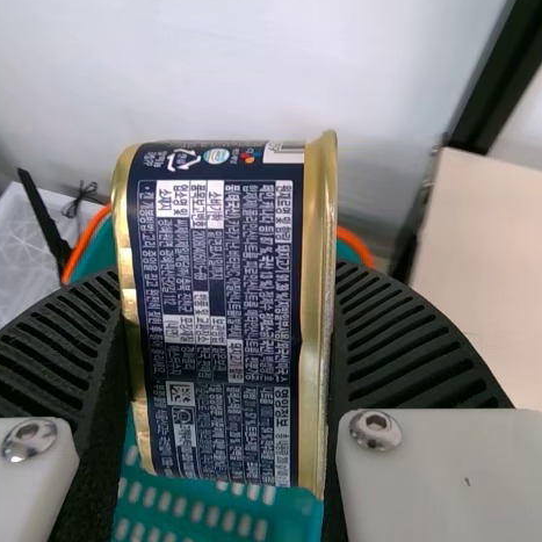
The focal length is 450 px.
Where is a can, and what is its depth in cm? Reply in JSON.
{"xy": [224, 225], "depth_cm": 9.6}
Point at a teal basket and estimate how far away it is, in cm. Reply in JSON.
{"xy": [160, 507], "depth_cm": 44.3}
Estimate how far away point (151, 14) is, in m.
0.466
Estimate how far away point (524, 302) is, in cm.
39.6
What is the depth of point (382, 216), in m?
0.627
